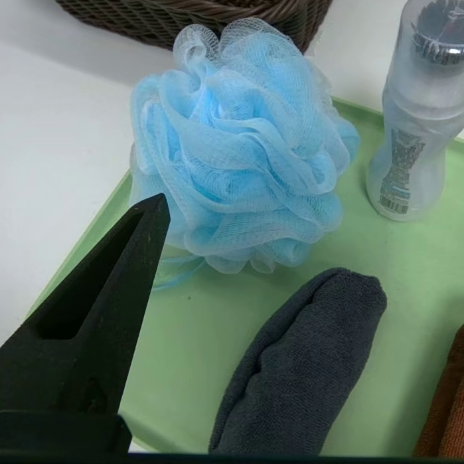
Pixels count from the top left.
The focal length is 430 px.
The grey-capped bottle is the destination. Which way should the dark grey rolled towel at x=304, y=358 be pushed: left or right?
right

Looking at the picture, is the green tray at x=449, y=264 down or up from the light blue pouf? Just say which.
down

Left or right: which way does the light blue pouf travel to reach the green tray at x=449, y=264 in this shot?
right

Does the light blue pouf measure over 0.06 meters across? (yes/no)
yes

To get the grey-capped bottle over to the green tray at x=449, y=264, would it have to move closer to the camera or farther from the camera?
farther

